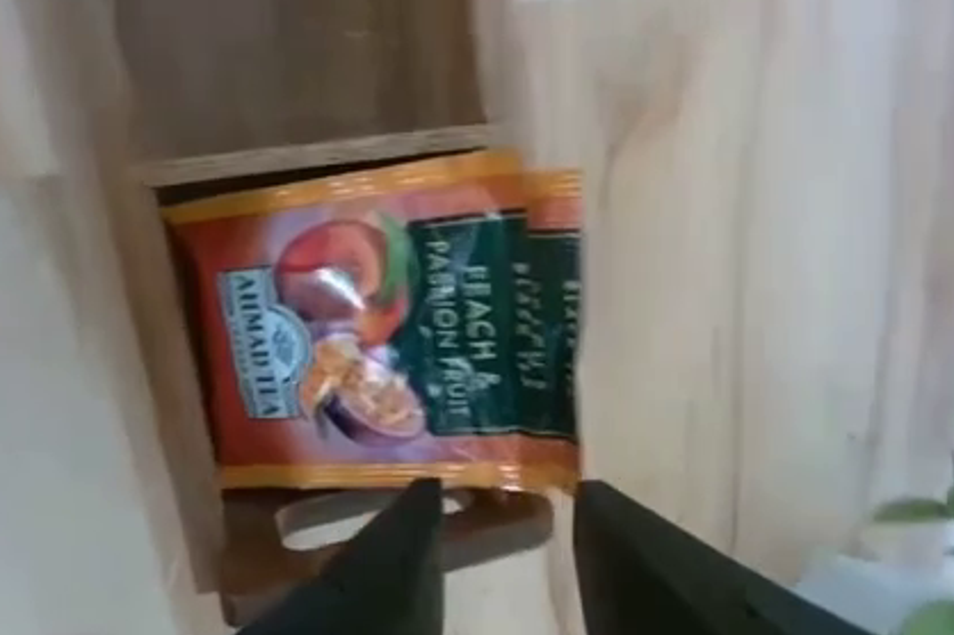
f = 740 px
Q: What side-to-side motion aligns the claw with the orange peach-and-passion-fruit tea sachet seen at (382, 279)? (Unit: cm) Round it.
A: left by 2 centimetres
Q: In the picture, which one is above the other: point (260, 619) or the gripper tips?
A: the gripper tips
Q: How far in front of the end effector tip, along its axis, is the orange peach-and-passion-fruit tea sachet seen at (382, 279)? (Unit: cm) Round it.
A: 4 centimetres
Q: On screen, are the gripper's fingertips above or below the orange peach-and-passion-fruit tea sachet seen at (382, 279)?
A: below
